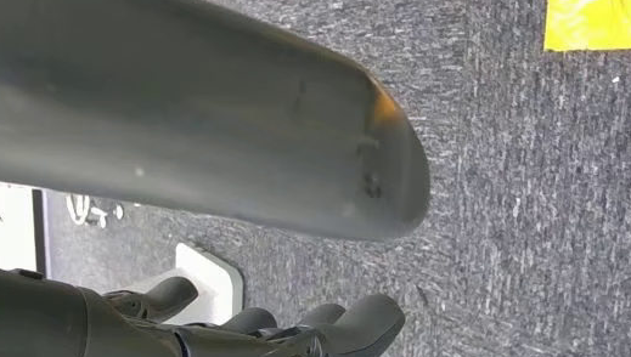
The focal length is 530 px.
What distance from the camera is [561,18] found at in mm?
594

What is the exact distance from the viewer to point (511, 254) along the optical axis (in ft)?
2.148

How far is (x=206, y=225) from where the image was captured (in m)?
1.186

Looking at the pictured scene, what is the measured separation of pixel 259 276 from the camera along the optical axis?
104.4cm

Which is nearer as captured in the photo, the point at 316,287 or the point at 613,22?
the point at 613,22

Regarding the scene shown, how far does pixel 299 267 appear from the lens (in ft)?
3.126

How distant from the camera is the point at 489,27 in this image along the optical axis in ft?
2.145

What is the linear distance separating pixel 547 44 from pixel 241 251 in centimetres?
69.7

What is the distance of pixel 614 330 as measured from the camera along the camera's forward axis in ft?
1.905

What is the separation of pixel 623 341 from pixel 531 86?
0.284 metres

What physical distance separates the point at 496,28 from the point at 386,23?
171 millimetres

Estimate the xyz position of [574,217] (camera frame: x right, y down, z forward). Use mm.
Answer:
(274, 43, 600)

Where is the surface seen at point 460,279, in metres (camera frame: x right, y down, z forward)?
(0.184, 0.132, 0.709)

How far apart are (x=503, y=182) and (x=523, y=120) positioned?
0.076m

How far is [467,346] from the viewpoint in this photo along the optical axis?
708 mm

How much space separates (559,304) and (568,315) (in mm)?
14

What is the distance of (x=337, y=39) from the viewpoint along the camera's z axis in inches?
33.20

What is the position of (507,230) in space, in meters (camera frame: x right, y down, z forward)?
(0.225, 0.062, 0.656)

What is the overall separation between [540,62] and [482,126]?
3.84 inches

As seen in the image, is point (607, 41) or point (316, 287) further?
point (316, 287)
